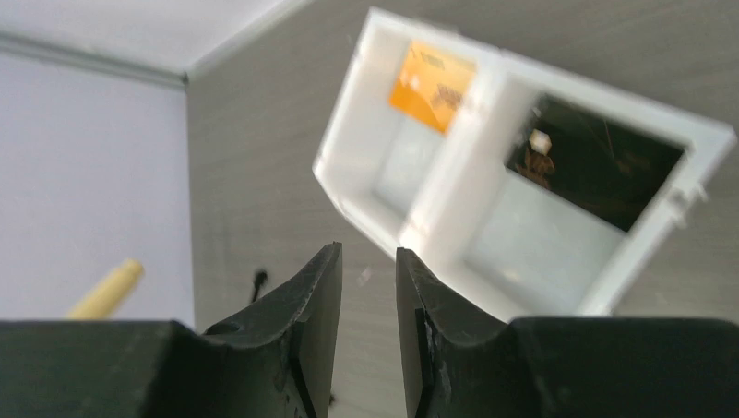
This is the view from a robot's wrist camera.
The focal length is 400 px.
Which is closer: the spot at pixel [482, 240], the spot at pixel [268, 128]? spot at pixel [482, 240]
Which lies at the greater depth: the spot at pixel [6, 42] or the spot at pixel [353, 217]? spot at pixel [6, 42]
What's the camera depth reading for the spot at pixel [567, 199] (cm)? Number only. 24.3
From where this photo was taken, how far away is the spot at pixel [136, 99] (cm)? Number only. 71.0
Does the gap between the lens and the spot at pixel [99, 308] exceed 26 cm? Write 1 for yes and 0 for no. 1
